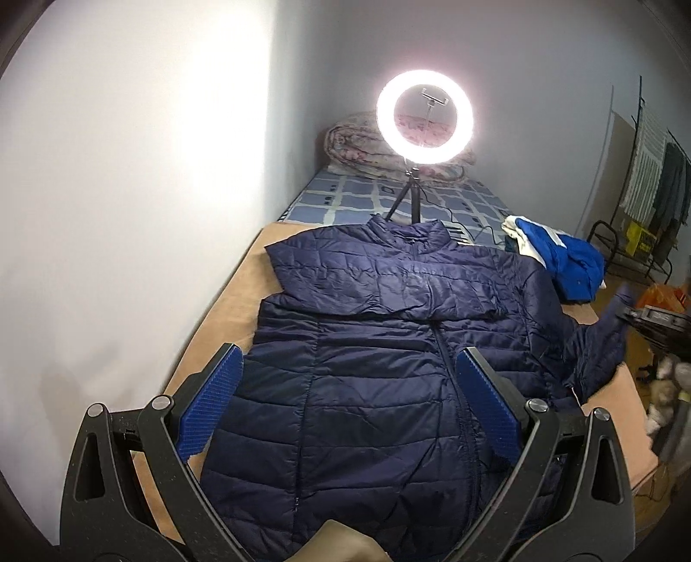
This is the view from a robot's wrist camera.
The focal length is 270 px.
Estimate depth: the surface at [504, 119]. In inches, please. about 49.1 inches
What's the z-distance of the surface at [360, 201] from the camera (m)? about 0.970 meters
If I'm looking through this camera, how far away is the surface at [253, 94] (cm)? about 46.8 centimeters
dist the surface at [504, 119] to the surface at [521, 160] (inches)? about 12.0 inches
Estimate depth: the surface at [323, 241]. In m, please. about 0.644 meters
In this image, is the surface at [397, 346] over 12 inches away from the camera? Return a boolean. true
